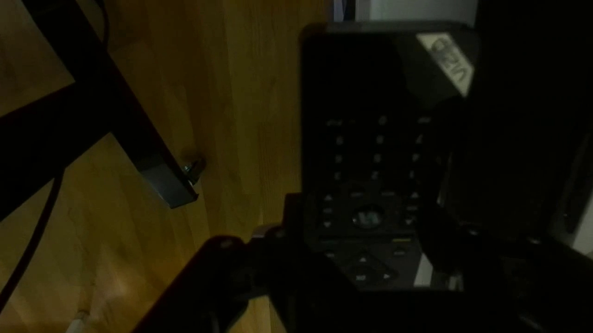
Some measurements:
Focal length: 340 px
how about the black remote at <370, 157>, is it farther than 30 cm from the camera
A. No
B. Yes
A
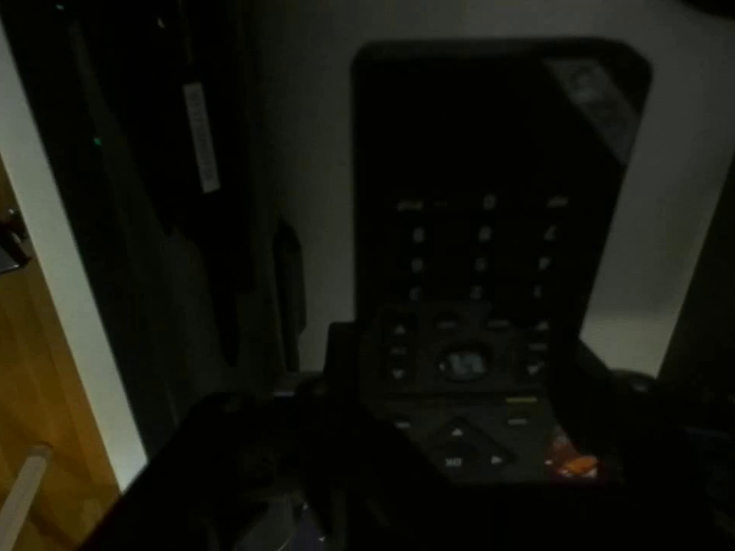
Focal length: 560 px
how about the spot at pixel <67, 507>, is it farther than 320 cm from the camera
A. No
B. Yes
A
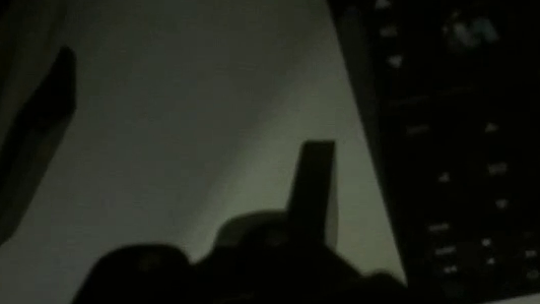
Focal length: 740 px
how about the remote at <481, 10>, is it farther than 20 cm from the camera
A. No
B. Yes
A
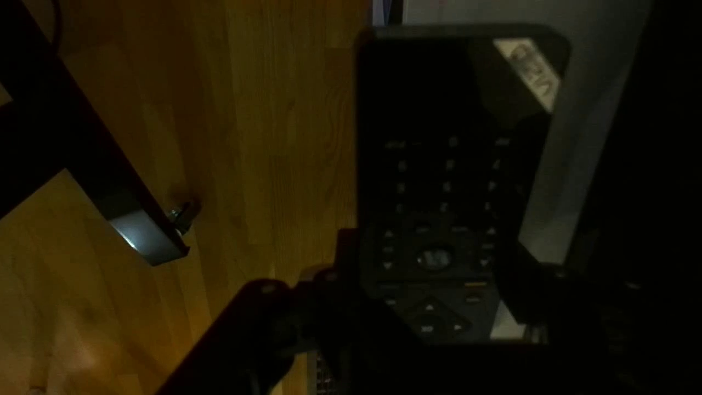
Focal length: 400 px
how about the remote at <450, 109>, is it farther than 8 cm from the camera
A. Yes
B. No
A
